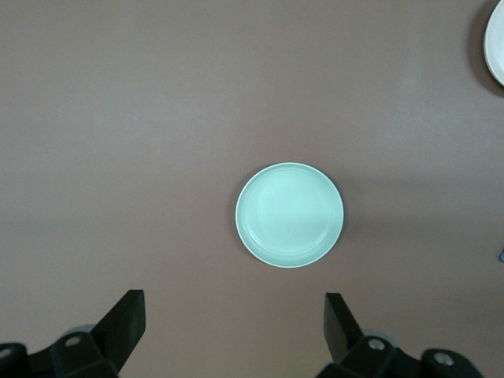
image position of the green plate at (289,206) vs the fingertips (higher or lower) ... higher
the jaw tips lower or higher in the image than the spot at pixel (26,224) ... lower
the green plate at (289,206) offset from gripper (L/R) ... right: 8 cm
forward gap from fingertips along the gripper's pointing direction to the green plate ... 42 cm
